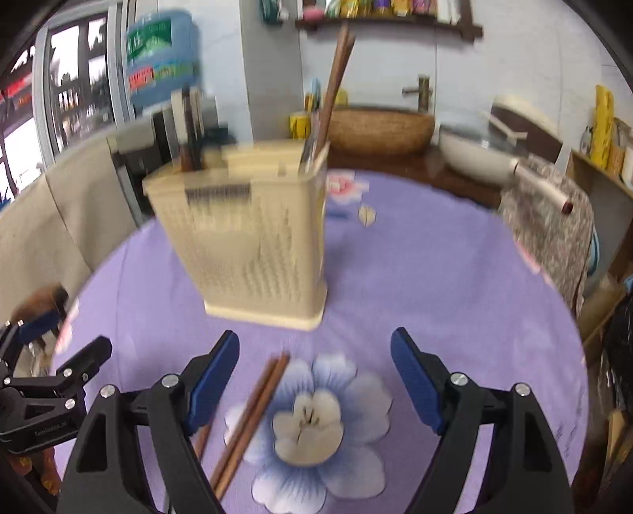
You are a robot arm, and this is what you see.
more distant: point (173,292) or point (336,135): point (336,135)
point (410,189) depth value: 44.6 centimeters
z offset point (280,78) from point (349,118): 17.7 centimeters
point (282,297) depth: 20.7 centimeters
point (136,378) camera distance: 18.1 centimeters
